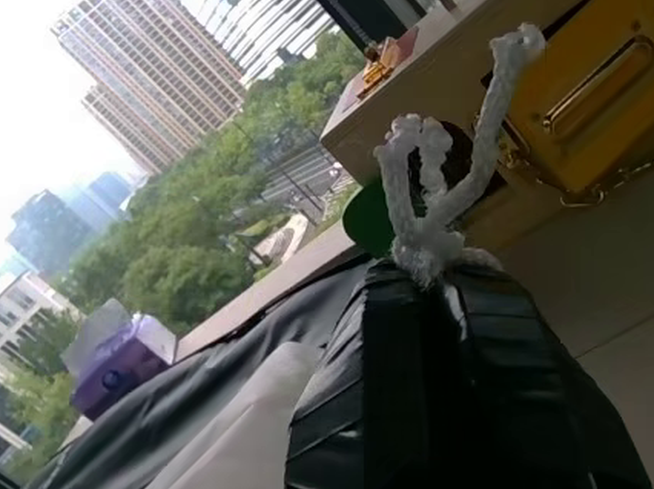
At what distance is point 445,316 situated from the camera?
7.5 centimetres

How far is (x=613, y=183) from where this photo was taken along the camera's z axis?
34.1cm

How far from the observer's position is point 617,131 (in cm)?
32.9

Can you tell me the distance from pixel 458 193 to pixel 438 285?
0.049 ft

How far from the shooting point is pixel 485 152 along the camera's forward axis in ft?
0.30

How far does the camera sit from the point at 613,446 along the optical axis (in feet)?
0.20

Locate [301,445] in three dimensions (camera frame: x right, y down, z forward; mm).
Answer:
(-2, 21, 64)

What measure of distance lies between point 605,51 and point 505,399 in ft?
1.03

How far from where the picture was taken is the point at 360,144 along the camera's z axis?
1.278 feet

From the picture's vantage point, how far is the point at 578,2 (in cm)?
31.2

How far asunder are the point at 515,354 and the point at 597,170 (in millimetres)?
309

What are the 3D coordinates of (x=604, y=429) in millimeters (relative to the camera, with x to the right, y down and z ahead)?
(28, 19, 61)

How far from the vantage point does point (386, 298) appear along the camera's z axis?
3.01 inches

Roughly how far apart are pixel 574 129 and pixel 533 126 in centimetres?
2.4

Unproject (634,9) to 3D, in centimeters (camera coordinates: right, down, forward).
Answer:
(16.3, -12.4, 30.7)

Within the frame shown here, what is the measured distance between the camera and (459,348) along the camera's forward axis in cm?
6.7
